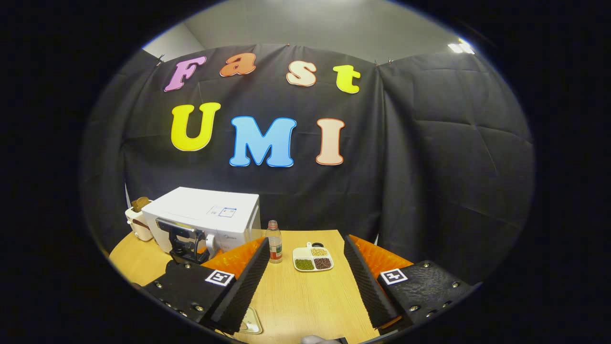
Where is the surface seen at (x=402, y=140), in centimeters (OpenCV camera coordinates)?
(52.2, -21.7, 69.9)

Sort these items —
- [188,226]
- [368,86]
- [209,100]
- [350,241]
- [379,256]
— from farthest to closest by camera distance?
1. [368,86]
2. [209,100]
3. [188,226]
4. [350,241]
5. [379,256]

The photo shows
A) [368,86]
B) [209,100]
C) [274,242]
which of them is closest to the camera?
[274,242]

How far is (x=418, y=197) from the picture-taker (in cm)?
61.0

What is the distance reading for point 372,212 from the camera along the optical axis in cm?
90.0

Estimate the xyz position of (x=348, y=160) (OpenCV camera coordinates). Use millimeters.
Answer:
(242, -94, 852)

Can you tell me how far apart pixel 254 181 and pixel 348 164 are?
528 millimetres

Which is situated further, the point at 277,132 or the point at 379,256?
the point at 277,132

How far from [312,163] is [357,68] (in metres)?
0.852

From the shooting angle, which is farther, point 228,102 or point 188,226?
point 228,102

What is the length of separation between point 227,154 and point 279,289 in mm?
720

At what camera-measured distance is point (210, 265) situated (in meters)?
0.076

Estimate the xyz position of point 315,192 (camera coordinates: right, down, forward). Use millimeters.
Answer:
(48, 107, 836)

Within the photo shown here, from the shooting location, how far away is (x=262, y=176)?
2.520ft

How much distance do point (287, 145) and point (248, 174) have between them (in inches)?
10.46

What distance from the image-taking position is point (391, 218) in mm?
721

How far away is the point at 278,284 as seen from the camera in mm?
371

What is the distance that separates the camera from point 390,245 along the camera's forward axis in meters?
0.687

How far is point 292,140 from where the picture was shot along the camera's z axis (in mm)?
776

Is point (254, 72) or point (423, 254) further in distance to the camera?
point (254, 72)

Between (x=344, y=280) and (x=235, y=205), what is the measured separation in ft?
1.601

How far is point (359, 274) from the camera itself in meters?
0.088

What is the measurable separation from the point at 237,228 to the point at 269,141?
0.538 metres
